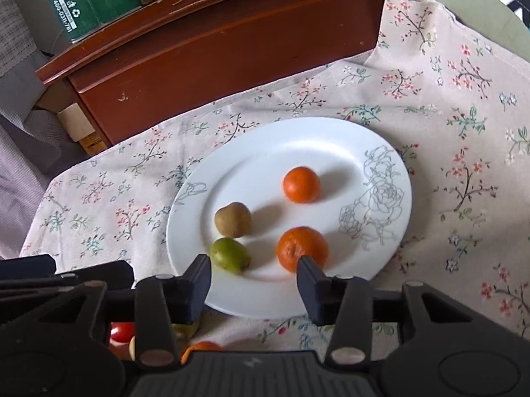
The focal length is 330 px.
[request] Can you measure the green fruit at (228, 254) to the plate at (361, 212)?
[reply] 10.3 centimeters
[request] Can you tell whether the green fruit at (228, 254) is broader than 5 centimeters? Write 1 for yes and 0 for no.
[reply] 0
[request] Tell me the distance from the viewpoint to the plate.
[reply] 23.4 centimeters
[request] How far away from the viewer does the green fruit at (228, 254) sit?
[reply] 22.5 centimeters
